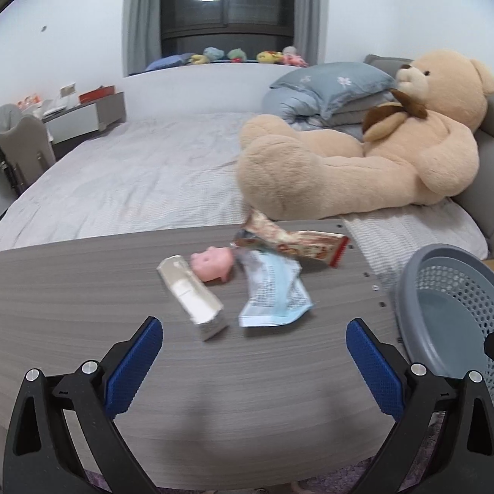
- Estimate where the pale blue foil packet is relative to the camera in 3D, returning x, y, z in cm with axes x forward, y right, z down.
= (20.6, 1.7, 3.4)
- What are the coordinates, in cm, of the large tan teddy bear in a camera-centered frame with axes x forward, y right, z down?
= (60.2, 42.2, -32.5)
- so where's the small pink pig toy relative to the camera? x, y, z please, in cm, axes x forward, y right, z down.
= (23.9, -4.3, 0.8)
